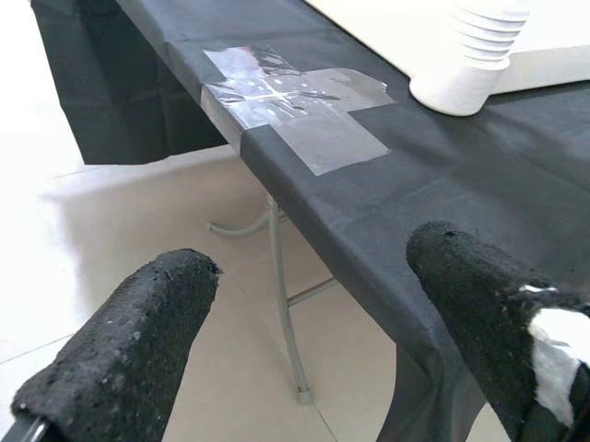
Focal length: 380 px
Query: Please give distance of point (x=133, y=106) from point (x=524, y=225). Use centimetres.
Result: Somewhere around 89.5 centimetres.
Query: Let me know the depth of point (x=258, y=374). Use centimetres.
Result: Roughly 79.9 centimetres from the viewpoint.
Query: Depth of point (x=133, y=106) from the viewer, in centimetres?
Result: Depth: 87.5 centimetres.
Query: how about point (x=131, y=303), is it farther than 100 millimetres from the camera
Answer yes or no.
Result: no
